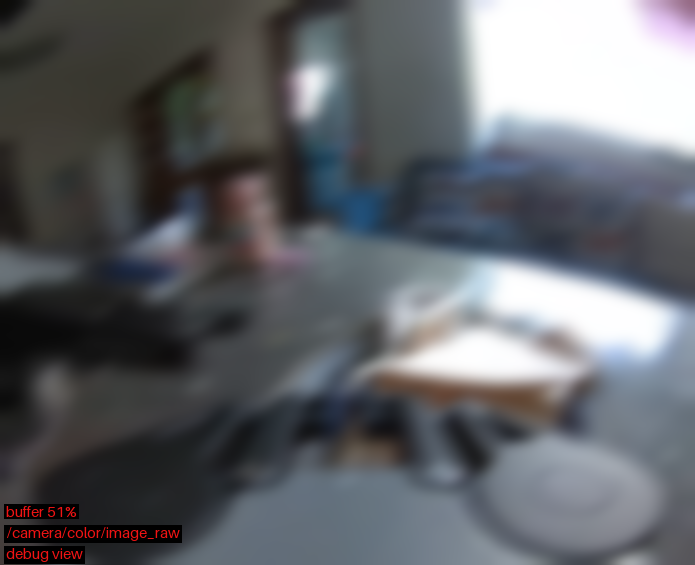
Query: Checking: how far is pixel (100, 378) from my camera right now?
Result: The camera is 30.2 cm from pixel (100, 378).
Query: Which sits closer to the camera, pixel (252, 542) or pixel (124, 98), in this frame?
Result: Pixel (252, 542) is closer.
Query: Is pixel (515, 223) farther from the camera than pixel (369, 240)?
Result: Yes.
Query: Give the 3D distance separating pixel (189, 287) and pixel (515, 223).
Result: My estimate is 153.3 cm.
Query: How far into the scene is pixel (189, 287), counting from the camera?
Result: That's 49.7 cm.
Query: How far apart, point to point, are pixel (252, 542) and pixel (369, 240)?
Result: ~59.7 cm
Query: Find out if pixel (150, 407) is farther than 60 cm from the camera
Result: No.
